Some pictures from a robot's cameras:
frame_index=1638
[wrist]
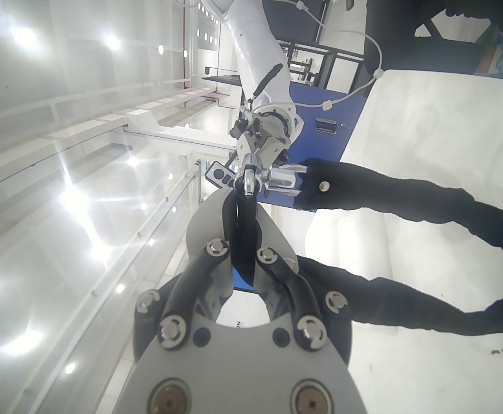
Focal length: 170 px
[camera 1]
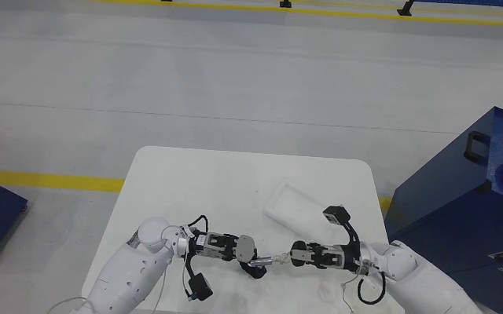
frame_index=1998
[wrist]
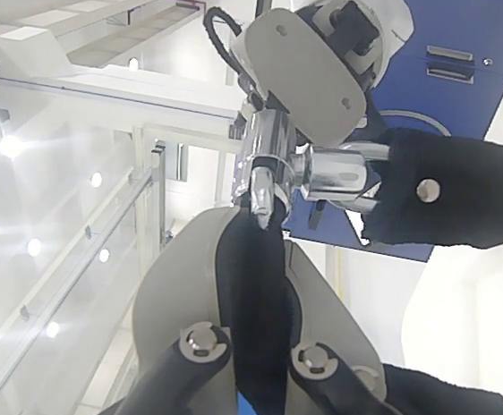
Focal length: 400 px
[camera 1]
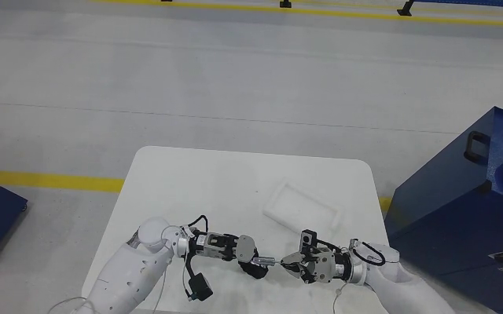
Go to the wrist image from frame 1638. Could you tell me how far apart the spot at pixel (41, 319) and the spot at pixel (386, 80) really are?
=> The 3D distance between the spot at pixel (41, 319) and the spot at pixel (386, 80) comes to 418.8cm.
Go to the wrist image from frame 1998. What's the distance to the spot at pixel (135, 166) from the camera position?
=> Along the camera's viewing axis, the spot at pixel (135, 166) is 490.3cm out.
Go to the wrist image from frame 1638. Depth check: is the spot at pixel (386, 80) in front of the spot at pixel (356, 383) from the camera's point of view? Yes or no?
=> no
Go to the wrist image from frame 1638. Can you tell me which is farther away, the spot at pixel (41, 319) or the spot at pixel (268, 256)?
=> Looking at the spot at pixel (41, 319) and the spot at pixel (268, 256), the one further back is the spot at pixel (41, 319).
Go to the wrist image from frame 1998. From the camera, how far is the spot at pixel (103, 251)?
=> The spot at pixel (103, 251) lies at roughly 475.7cm from the camera.
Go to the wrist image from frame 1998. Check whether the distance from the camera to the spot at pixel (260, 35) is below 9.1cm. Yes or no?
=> no
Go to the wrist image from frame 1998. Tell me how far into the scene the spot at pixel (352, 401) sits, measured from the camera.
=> The camera is separated from the spot at pixel (352, 401) by 7.3cm.
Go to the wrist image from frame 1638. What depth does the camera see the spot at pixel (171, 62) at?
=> The z-distance from the camera to the spot at pixel (171, 62) is 424.1cm.
